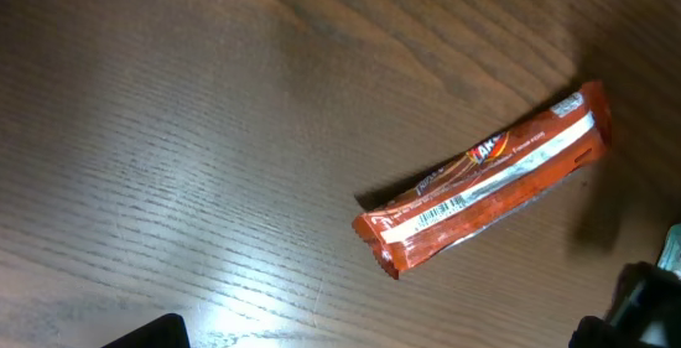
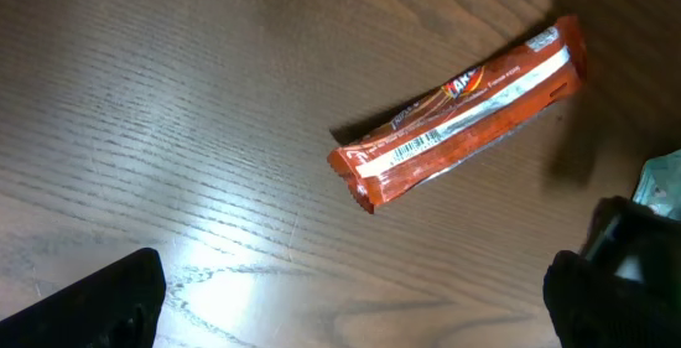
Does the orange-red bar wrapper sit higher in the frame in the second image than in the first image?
yes
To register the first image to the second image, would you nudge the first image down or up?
up
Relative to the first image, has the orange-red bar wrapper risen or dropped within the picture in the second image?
risen
